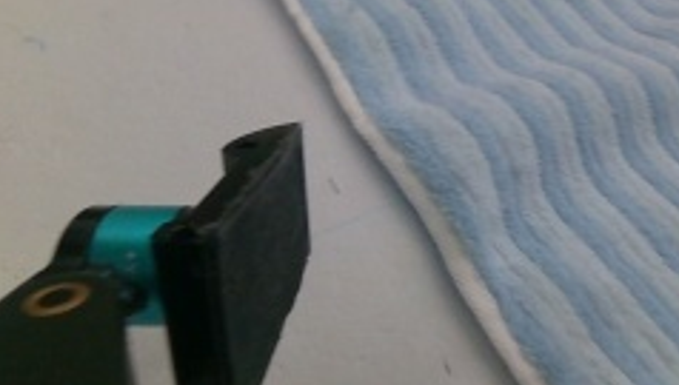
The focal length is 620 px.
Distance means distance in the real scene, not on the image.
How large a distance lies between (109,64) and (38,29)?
2.5cm

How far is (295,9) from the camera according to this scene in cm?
21.9

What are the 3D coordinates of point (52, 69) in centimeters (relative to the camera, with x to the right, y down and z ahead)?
(-8.0, -3.5, 18.7)

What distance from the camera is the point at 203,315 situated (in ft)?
0.243

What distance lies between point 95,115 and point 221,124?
32mm

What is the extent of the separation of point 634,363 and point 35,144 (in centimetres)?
16.3

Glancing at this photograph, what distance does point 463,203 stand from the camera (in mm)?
177

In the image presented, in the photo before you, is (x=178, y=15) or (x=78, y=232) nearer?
(x=78, y=232)

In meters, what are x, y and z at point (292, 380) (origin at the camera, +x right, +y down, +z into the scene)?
(-0.009, 0.040, 0.142)

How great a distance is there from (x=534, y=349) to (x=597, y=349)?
1.8cm

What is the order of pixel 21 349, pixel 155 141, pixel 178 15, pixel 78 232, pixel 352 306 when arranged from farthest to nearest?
pixel 178 15 → pixel 155 141 → pixel 352 306 → pixel 78 232 → pixel 21 349

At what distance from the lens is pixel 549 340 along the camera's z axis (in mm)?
154

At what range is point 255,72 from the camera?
19.7cm

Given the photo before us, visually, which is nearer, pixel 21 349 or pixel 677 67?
pixel 21 349

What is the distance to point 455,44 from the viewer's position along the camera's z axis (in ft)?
0.725

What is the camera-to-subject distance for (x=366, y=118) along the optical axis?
192 millimetres

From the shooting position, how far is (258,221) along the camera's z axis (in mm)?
83

